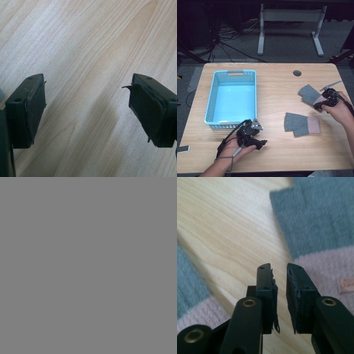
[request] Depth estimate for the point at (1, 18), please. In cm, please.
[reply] 13.0
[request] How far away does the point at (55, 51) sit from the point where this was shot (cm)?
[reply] 12.8
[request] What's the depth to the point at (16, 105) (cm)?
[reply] 6.7
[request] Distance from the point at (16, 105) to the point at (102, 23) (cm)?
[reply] 10.9
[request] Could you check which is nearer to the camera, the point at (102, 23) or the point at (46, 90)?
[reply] point at (46, 90)
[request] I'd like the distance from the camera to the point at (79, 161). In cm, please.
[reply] 10.8
